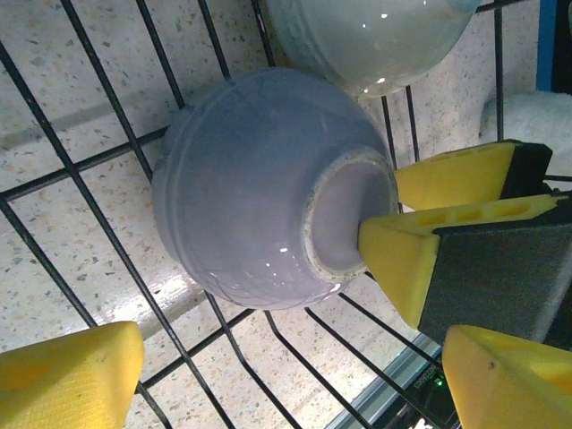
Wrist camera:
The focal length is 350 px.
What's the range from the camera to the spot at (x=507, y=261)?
Roughly 97 mm from the viewpoint.
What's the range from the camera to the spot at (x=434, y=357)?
Roughly 375 mm from the viewpoint.
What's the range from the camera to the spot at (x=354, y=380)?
Roughly 313 mm from the viewpoint.
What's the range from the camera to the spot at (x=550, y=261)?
Roughly 92 mm from the viewpoint.
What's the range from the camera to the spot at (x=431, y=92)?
Roughly 289 mm from the viewpoint.
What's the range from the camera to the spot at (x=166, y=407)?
Roughly 207 mm from the viewpoint.
